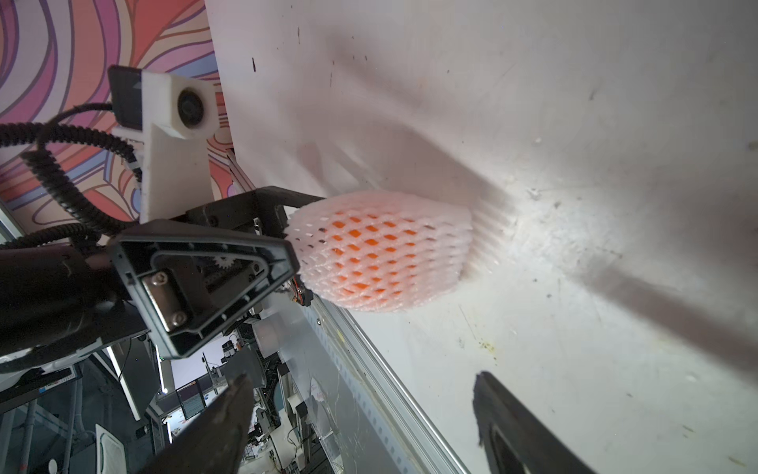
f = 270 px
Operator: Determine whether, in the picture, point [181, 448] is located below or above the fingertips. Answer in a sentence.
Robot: In the picture, point [181, 448] is below the fingertips.
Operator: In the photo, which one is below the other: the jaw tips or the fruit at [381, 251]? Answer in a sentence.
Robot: The jaw tips appear below the fruit at [381, 251] in the photo.
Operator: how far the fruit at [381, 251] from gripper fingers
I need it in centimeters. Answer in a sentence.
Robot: The fruit at [381, 251] is located 5.8 cm from the end effector's fingertips.
